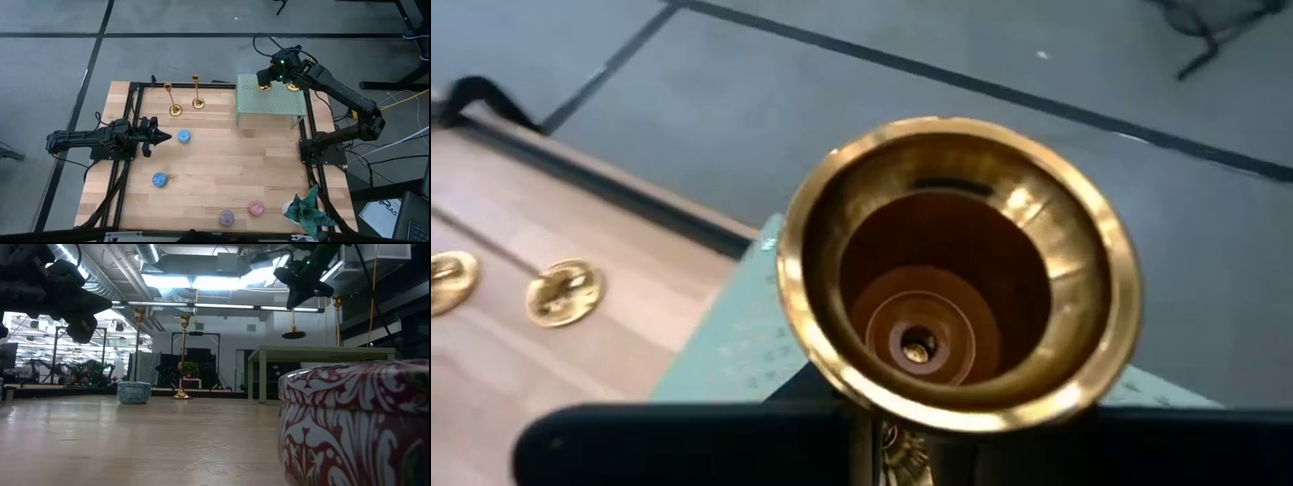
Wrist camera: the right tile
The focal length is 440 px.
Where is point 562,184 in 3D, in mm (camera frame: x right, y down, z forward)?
(-324, -61, 472)

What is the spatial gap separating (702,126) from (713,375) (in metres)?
1.558

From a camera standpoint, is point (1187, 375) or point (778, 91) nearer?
point (1187, 375)

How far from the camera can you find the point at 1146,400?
0.223m

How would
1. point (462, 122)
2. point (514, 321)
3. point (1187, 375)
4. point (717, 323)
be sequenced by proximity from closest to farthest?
point (717, 323), point (514, 321), point (462, 122), point (1187, 375)

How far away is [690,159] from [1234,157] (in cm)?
189.2

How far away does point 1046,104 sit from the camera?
162.1cm

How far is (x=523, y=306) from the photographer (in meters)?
0.407

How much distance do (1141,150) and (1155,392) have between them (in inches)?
61.95

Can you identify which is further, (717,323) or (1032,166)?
(717,323)

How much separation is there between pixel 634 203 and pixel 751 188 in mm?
1059

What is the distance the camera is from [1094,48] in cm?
175.4

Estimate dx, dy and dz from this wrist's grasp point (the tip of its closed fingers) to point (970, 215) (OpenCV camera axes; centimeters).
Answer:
(1.0, -2.3, -2.7)

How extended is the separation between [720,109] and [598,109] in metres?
0.482

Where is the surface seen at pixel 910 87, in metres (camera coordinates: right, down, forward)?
(0.199, -0.587, 1.684)

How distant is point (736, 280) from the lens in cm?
26.8

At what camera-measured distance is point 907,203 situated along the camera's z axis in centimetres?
8.2

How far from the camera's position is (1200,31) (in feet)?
5.456

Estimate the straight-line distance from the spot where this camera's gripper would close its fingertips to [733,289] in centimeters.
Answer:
17.9

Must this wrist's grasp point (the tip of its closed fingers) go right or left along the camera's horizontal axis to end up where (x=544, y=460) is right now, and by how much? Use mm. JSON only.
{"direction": "left", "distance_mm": 35}

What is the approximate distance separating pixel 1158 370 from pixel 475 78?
4.930 ft

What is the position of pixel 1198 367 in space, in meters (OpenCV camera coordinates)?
(0.906, 0.340, 1.158)

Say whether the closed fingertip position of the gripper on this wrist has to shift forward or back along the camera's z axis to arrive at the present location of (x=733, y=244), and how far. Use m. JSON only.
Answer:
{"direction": "forward", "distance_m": 0.309}

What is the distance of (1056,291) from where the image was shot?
0.072 metres

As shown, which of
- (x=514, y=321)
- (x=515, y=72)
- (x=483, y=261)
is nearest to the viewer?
(x=514, y=321)

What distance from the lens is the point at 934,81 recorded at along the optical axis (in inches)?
66.95

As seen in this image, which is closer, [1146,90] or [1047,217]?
[1047,217]
